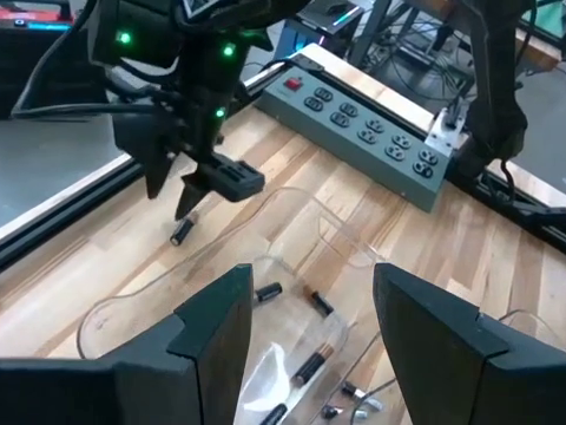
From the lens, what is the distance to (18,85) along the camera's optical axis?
4.804 ft

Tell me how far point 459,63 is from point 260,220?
2.796m

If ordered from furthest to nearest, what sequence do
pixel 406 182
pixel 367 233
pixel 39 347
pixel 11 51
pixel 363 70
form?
pixel 363 70 → pixel 11 51 → pixel 406 182 → pixel 367 233 → pixel 39 347

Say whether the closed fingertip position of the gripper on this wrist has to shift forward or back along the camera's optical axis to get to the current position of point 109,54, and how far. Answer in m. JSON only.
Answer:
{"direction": "forward", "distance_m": 0.187}

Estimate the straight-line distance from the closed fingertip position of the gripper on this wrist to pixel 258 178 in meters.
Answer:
0.272

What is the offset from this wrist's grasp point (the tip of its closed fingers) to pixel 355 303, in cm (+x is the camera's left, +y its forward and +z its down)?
(-7.7, 35.1, 9.0)

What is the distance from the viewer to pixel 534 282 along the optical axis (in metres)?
0.571

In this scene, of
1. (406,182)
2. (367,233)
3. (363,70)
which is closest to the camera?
(367,233)

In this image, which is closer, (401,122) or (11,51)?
(401,122)

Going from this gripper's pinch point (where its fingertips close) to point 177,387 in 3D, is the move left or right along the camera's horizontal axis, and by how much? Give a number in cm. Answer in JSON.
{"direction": "left", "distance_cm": 2.4}

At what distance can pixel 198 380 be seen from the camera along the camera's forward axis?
57 millimetres

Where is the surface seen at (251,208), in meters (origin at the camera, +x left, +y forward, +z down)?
(0.041, 0.508, -0.005)

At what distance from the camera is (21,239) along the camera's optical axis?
37.8 centimetres

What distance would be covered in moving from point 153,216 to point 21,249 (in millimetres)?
136

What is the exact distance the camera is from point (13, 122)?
1579mm

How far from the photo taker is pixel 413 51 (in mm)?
2537

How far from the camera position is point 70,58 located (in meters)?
1.453

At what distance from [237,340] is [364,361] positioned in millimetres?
376

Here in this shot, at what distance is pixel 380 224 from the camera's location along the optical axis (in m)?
0.556

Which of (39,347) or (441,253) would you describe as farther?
(441,253)

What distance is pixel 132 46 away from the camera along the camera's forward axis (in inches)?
11.71

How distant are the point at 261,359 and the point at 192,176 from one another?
0.652ft

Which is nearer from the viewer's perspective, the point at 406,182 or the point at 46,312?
the point at 46,312

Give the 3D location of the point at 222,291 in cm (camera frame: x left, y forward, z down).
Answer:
(1.3, 8.4, 1.7)

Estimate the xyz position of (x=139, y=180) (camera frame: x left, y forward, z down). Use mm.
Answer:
(182, 485, -41)

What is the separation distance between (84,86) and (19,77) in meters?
0.222

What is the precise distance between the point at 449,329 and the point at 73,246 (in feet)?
1.388
